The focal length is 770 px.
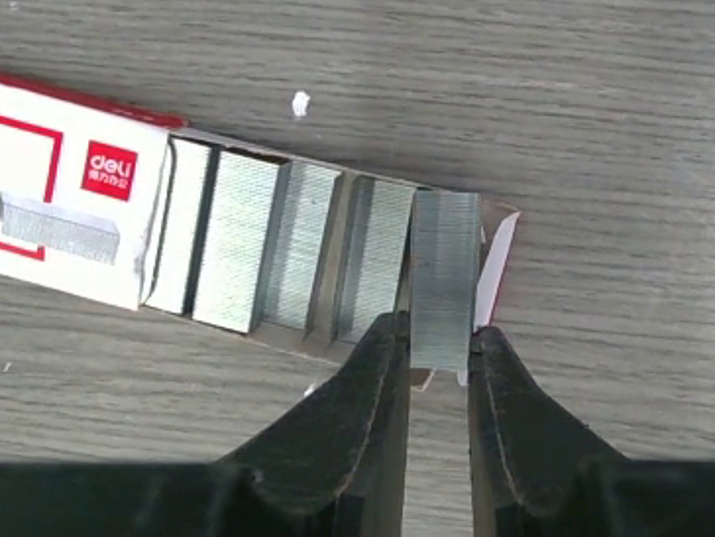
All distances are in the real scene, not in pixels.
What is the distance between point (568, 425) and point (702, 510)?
6.2 centimetres

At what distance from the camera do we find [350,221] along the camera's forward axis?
157 millimetres

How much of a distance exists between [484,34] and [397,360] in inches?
2.62

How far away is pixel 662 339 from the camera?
0.506 feet

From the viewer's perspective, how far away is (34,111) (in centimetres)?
15.6

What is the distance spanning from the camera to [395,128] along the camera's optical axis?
0.505 feet

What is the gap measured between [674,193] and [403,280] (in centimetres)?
5.7

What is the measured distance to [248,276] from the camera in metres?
0.16

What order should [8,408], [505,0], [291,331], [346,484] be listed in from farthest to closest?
[8,408] > [291,331] > [505,0] > [346,484]

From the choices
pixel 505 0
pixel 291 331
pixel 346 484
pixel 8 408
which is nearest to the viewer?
pixel 346 484

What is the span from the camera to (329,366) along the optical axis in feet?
0.56

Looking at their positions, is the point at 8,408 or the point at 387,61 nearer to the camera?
the point at 387,61

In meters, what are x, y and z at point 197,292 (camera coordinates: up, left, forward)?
(-0.005, 0.032, 0.160)

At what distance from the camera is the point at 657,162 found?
145mm

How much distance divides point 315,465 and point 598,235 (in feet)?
0.30

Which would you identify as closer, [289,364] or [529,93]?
[529,93]

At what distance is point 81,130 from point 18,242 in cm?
2.7

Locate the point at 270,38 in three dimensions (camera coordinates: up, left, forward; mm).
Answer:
(46, 17, 154)

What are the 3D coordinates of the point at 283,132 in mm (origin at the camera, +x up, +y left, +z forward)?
(28, 15, 159)

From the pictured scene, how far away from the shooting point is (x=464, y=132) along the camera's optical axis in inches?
5.97

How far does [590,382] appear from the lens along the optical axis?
0.523ft

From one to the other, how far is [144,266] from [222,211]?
0.064 ft

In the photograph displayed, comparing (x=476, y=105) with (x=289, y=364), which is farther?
(x=289, y=364)
